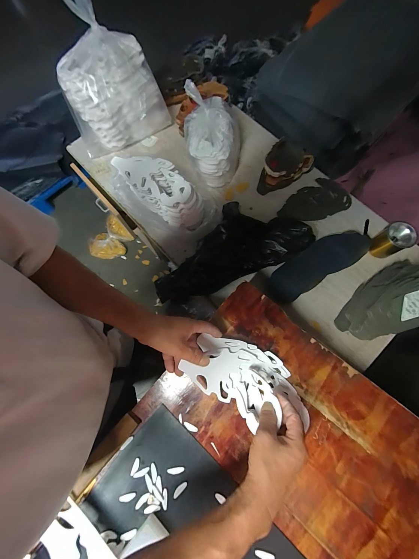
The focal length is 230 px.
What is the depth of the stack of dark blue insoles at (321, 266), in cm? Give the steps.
Edge pixels: (267, 295), (366, 235)
True size: about 33.4 cm
Size in the image = sqrt((366 - 267)^2 + (295 - 235)^2) = 116 px
Depth = focal length * true size / size in the image = 230 * 33.4 / 116 = 66.2 cm
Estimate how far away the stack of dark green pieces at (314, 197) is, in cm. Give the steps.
Edge pixels: (276, 215), (344, 189)
True size: about 23.1 cm
Size in the image = sqrt((344 - 276)^2 + (215 - 189)^2) = 73 px
Depth = focal length * true size / size in the image = 230 * 23.1 / 73 = 72.8 cm
